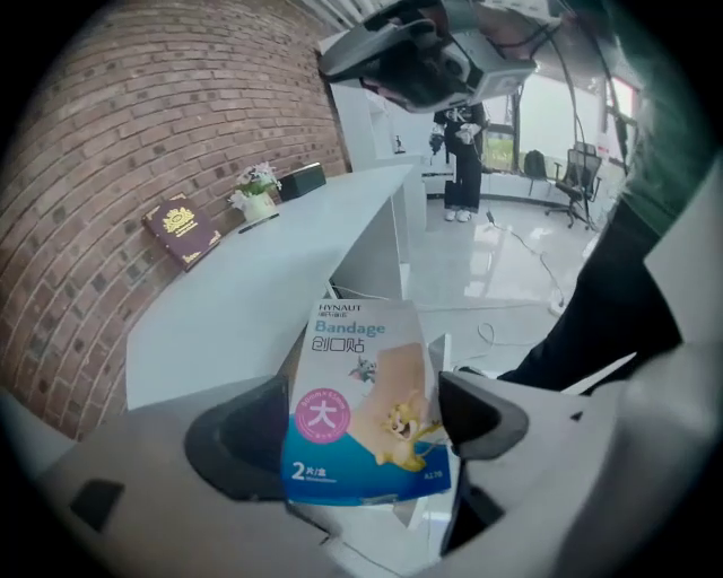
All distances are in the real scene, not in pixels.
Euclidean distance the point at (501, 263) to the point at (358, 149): 155 centimetres
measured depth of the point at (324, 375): 9 centimetres
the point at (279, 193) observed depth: 63 centimetres
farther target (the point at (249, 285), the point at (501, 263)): the point at (501, 263)
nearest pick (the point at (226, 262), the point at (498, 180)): the point at (226, 262)
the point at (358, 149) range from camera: 116 centimetres
